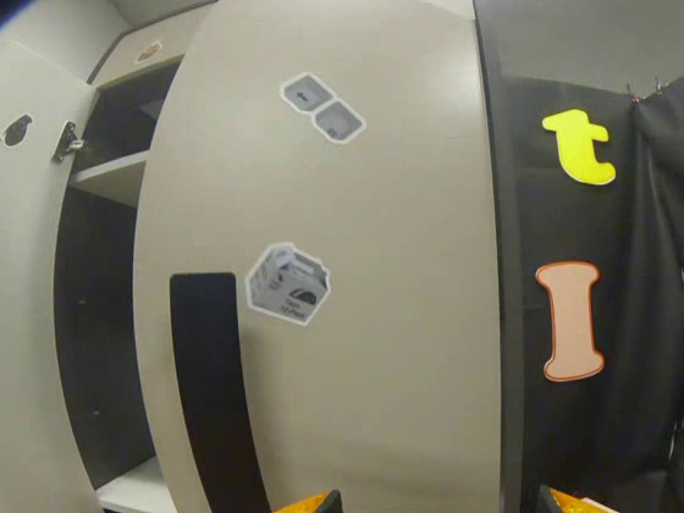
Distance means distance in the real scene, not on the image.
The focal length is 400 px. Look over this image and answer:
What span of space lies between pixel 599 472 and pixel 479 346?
2.683ft

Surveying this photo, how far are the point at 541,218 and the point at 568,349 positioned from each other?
0.348m

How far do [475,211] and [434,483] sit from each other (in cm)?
23.1

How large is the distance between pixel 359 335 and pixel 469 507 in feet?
0.588

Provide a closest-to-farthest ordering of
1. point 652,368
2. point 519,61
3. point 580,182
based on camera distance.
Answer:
point 652,368 < point 580,182 < point 519,61

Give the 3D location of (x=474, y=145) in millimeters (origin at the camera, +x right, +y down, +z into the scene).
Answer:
(95, -101, 279)

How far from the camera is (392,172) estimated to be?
0.272 m

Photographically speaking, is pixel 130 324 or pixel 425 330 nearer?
pixel 425 330

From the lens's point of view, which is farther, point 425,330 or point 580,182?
point 580,182

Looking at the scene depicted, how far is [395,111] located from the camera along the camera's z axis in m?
0.284

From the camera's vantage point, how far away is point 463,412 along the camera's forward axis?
9.60 inches

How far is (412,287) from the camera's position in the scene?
0.843ft

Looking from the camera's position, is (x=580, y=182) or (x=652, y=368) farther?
(x=580, y=182)

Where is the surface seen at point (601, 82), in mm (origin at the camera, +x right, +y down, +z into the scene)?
(748, -697, 937)

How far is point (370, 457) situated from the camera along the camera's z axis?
0.236 metres

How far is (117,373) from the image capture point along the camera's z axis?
1.564ft

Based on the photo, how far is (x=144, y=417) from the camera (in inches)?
20.20

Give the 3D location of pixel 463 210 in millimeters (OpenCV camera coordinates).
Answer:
(85, -39, 269)

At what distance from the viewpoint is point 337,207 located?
26.8 centimetres

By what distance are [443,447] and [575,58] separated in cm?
135.2

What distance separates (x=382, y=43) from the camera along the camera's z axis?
0.998 ft

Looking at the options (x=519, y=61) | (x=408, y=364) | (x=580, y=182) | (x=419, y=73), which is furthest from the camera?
(x=519, y=61)

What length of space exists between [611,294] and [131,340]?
0.982 metres
